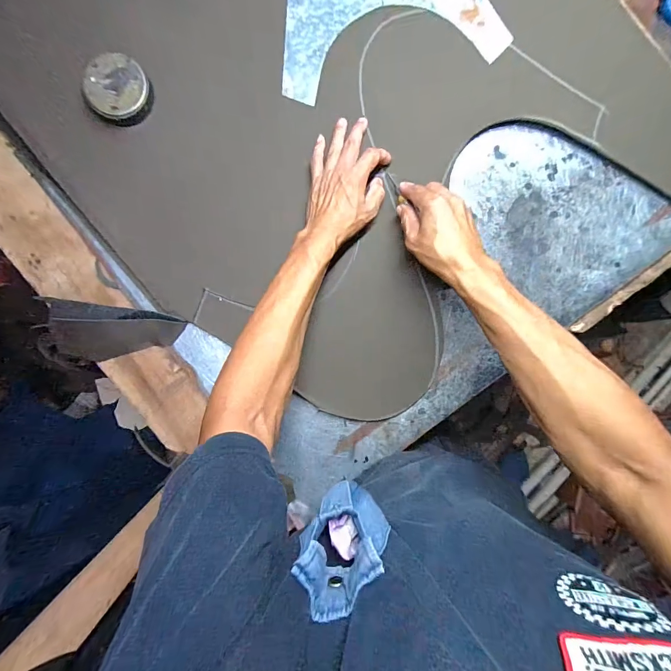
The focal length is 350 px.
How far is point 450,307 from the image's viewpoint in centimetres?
47.6

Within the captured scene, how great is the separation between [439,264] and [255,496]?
0.288 m

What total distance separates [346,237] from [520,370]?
23.7cm

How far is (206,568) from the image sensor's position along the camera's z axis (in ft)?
0.684

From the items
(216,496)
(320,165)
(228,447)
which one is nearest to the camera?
(216,496)

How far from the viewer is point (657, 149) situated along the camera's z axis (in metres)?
0.514

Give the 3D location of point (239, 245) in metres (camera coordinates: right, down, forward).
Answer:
(-0.165, -0.154, 0.594)

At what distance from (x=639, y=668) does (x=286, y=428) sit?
372 mm

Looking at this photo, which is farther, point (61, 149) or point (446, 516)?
point (61, 149)

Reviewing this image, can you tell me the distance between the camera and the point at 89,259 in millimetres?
464

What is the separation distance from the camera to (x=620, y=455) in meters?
0.277

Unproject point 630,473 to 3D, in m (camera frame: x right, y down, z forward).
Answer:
(0.229, 0.108, 0.269)

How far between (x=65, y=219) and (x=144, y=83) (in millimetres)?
202

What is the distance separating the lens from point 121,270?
453 mm

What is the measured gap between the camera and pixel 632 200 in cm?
46.7

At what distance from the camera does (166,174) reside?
53.3 centimetres

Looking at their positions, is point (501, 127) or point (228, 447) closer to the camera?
point (228, 447)

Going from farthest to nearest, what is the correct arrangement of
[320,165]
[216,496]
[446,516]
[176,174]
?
[176,174]
[320,165]
[446,516]
[216,496]

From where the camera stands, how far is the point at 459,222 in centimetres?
37.3

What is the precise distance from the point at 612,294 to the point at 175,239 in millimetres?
625

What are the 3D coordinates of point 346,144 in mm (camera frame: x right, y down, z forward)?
(14, -240, 436)

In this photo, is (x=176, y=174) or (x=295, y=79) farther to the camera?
(x=176, y=174)

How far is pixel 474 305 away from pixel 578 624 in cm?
25.3
